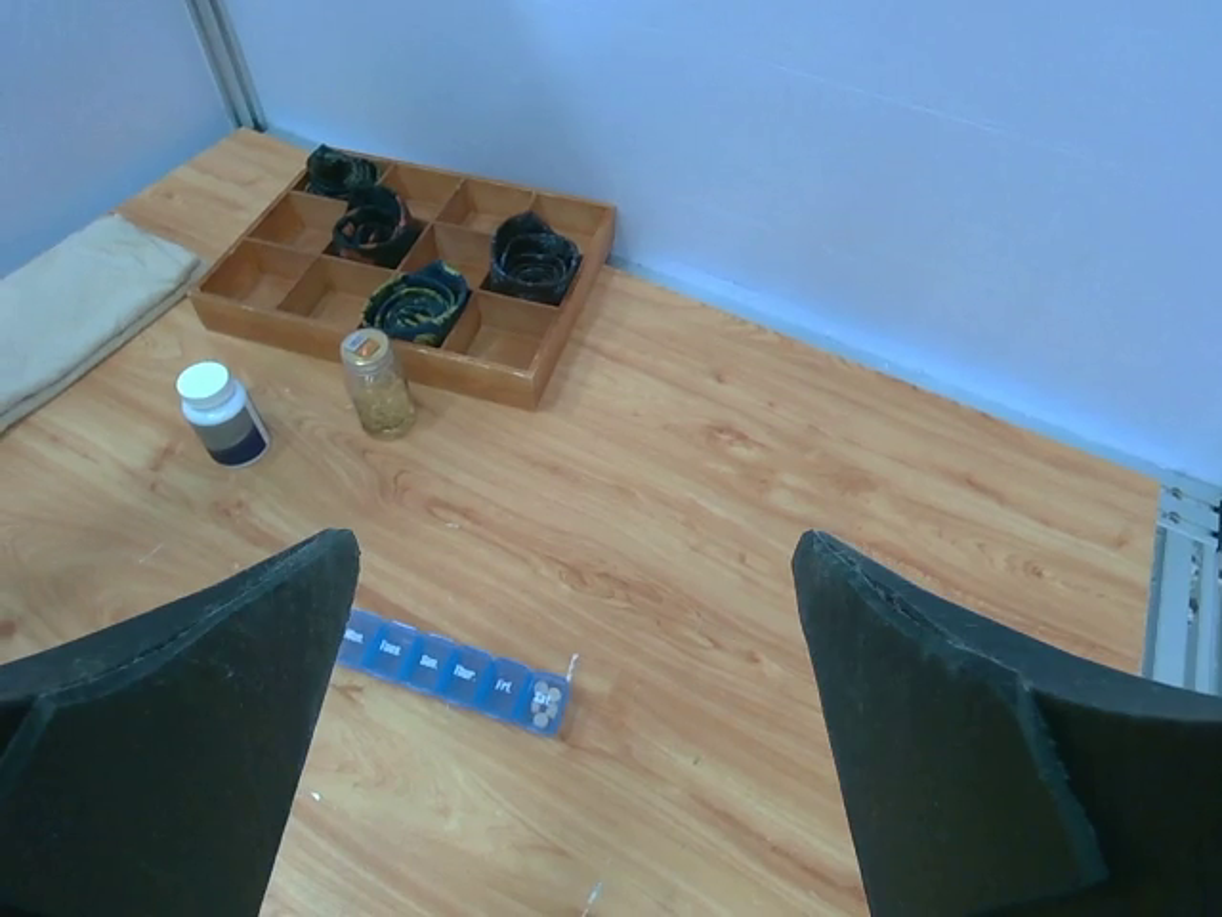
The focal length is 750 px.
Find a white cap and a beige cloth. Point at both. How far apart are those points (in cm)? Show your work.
White cap: at (203, 381), depth ≈ 57.6 cm
Beige cloth: at (77, 306), depth ≈ 70.6 cm
Offset across the image ≈ 21.1 cm
Depth offset = 70.6 - 57.6 = 13.0 cm
Straight-line distance = √(offset across the image² + depth offset²) = √(21.1² + 13.0²) = 24.8 cm
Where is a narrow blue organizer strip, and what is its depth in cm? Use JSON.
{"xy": [453, 671], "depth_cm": 51.3}
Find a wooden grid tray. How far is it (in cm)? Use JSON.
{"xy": [413, 260], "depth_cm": 73.7}
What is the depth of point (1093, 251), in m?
0.59
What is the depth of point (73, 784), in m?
0.07
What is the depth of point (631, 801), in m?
0.49
